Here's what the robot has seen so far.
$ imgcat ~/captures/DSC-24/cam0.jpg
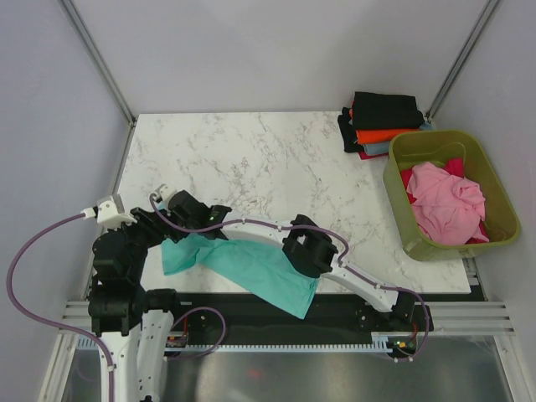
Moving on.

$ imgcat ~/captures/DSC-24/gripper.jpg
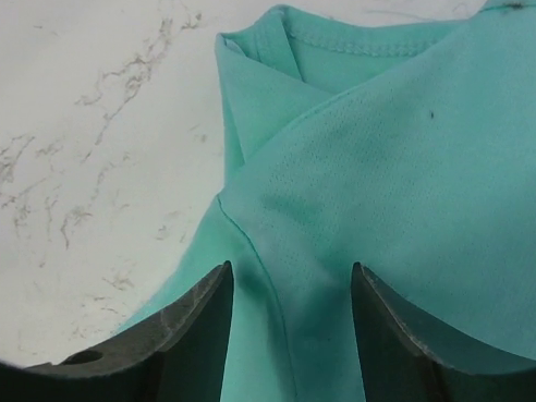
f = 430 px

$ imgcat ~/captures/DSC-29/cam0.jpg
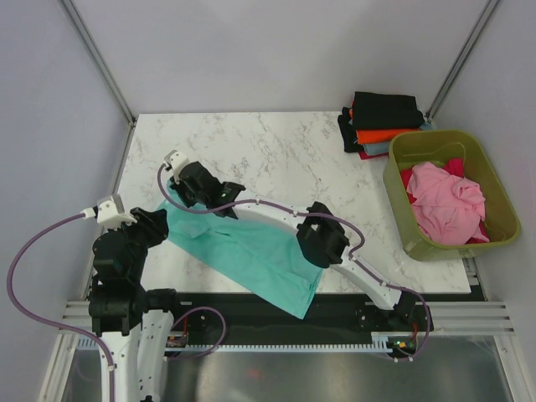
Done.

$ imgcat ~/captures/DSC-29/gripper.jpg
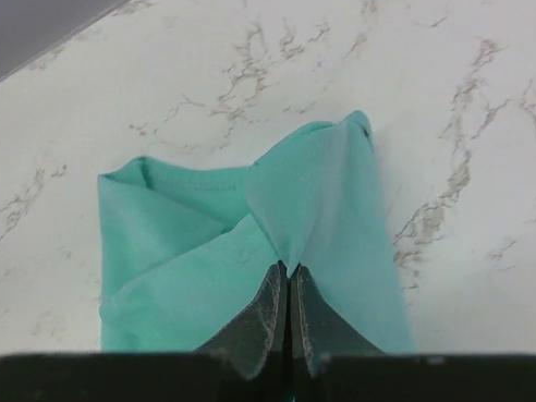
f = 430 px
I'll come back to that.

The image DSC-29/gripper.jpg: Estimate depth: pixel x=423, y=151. 26.3cm
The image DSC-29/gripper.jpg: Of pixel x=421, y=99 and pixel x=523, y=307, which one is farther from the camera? pixel x=421, y=99
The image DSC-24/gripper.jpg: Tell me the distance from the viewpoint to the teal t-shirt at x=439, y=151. 14.6cm
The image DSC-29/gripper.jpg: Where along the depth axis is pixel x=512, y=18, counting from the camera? 28.3cm
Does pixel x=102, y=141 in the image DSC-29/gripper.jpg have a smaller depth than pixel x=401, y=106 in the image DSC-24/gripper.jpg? no
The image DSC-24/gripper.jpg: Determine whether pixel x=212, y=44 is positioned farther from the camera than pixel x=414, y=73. yes
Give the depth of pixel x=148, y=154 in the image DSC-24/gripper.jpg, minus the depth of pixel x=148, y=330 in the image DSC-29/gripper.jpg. -4.0cm
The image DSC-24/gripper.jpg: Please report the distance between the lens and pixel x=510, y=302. 13.6cm
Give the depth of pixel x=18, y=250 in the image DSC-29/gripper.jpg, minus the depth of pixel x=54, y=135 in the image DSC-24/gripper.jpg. 5.6cm
